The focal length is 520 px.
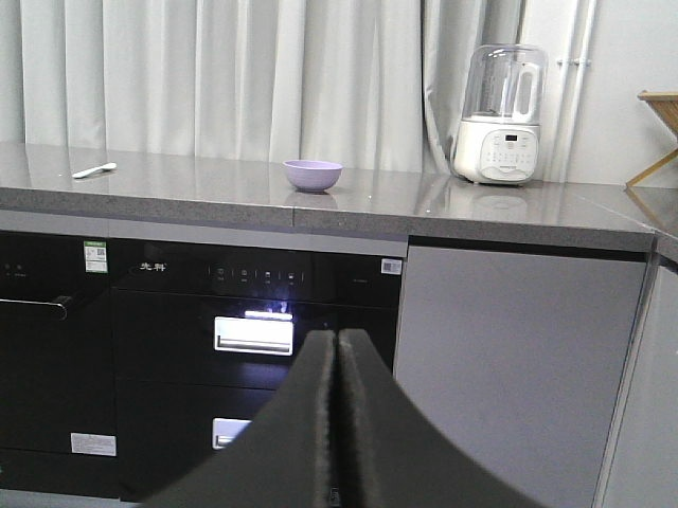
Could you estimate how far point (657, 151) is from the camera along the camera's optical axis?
5.220 feet

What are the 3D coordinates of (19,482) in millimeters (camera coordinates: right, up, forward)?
(-739, -567, 1231)

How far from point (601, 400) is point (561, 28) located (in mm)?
1018

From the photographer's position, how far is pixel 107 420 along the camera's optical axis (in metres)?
1.176

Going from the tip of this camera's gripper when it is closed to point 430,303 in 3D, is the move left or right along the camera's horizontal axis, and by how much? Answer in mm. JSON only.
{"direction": "right", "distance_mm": 184}

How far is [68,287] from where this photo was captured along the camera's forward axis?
1091mm

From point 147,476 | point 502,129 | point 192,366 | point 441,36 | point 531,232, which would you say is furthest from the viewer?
point 441,36

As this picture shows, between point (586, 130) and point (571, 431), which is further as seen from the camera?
point (586, 130)

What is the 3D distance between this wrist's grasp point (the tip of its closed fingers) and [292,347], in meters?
1.020

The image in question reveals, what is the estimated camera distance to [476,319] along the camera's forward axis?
107.7 cm

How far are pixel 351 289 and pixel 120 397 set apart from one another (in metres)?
0.561

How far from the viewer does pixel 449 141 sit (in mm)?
1646

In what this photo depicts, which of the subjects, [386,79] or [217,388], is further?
[386,79]

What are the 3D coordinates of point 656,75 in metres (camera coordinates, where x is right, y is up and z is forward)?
(0.907, 0.464, 1.532)

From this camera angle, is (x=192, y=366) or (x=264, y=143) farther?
(x=264, y=143)

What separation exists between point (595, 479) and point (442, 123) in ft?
3.367

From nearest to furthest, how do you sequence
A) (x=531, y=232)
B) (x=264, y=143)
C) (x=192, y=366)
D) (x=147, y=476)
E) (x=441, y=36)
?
(x=531, y=232), (x=192, y=366), (x=147, y=476), (x=441, y=36), (x=264, y=143)

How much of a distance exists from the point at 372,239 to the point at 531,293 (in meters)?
0.333

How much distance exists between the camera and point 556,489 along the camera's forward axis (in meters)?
1.188

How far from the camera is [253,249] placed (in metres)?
1.057

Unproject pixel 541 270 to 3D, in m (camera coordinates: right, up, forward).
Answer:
(0.395, -0.065, 1.041)

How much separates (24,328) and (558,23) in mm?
1555

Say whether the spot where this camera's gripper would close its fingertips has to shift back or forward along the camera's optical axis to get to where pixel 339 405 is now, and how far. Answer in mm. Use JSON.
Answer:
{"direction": "back", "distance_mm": 21}

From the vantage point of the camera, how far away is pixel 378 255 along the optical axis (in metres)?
1.053

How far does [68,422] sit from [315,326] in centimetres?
59.6

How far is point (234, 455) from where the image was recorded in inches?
2.76

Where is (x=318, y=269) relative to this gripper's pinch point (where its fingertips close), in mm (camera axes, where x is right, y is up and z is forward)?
(-42, -35, 945)
